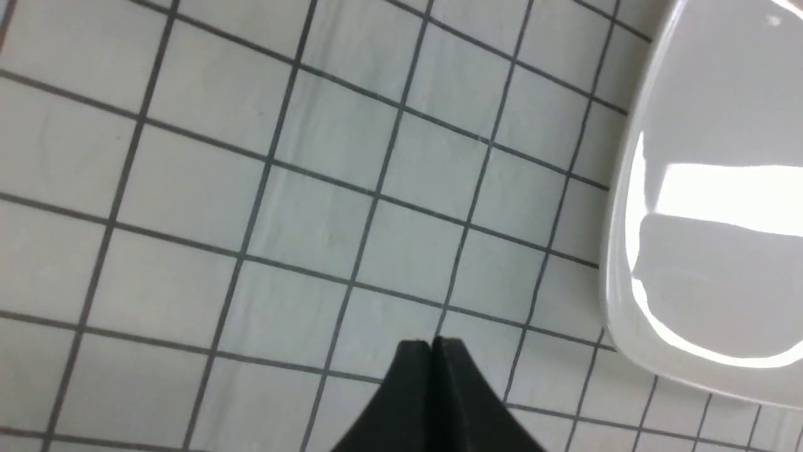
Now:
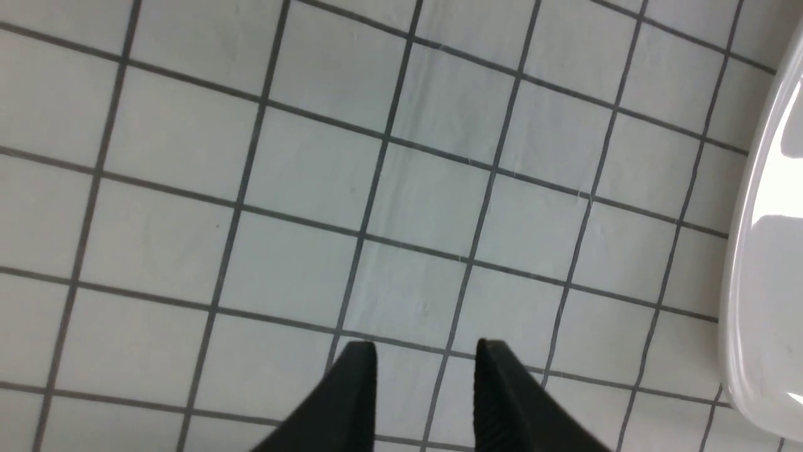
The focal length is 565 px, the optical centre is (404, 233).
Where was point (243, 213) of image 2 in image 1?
[146, 126]
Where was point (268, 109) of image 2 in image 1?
[177, 22]
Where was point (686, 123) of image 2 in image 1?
[576, 81]
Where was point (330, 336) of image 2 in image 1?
[233, 260]
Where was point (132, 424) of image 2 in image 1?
[15, 339]
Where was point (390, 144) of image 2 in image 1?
[300, 71]
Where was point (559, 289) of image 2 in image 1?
[460, 228]
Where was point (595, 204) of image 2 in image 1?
[493, 150]
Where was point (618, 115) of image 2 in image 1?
[516, 68]
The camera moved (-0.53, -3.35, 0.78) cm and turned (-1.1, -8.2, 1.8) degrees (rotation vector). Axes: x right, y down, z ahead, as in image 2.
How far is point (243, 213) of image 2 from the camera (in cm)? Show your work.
Match in image 1: (146, 126)
Lens distortion: small
With the camera's turn undone = (146, 126) rotated by (1.1, 8.2, -1.8) degrees = (234, 127)
Parallax in y = 127 - 213 = -86 px
Pixels from centre = 127 - 233 = -106 px
Depth = (focal length × move down - pixels from centre × move ahead) / parallax = (565 × (-3.35) - (-106) × 0.78) / (-86) = (-1892.75 - (-82.68)) / (-86) = -1810.07 / (-86) = 21.0 cm
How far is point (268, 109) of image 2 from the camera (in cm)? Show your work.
Match in image 1: (177, 22)
Lens distortion: small
With the camera's turn undone = (177, 22) rotated by (1.1, 8.2, -1.8) degrees = (259, 25)
Parallax in y = 25 - 109 = -84 px
Pixels from centre = 25 - 233 = -208 px
Depth = (focal length × move down - pixels from centre × move ahead) / parallax = (565 × (-3.35) - (-208) × 0.78) / (-84) = (-1892.75 - (-162.24)) / (-84) = -1730.51 / (-84) = 20.6 cm
